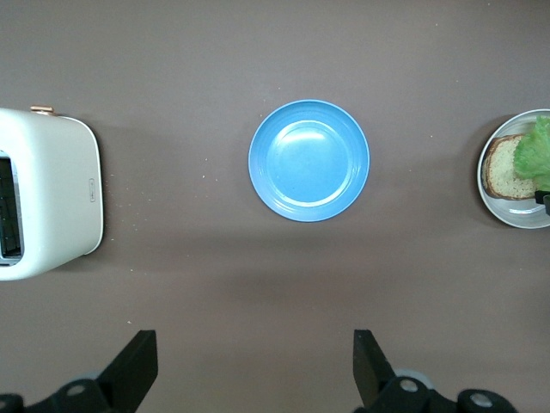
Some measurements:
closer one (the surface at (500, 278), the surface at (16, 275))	surface at (16, 275)
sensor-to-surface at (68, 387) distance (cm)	10.3
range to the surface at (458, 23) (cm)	54.1
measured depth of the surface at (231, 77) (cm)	55.1
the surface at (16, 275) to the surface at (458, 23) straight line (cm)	75.6
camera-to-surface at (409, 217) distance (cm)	58.8
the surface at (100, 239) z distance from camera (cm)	57.5
